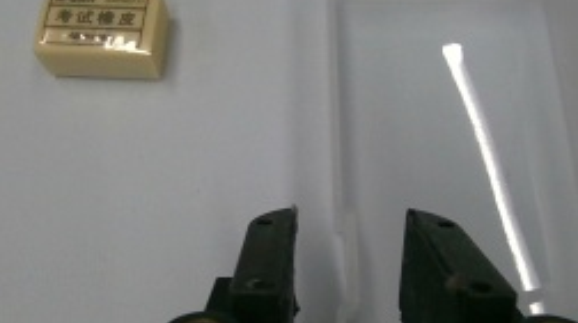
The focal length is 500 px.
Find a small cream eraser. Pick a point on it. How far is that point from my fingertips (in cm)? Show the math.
Where the fingertips would meet: pixel (339, 242), depth: about 11.2 cm
Small cream eraser: pixel (102, 26), depth: about 13.6 cm
Ahead = object depth - fingertip depth = 13.6 - 11.2 = 2.4 cm
Right of the fingertips: about -6.3 cm
Down from the fingertips: about -5.8 cm
Distance = sqrt(ahead^2 + right^2 + down^2) = sqrt(2.4^2 + (-6.3)^2 + (-5.8)^2) = 8.9 cm
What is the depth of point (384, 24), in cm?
15.2
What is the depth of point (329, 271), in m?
0.13
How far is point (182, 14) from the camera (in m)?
0.15
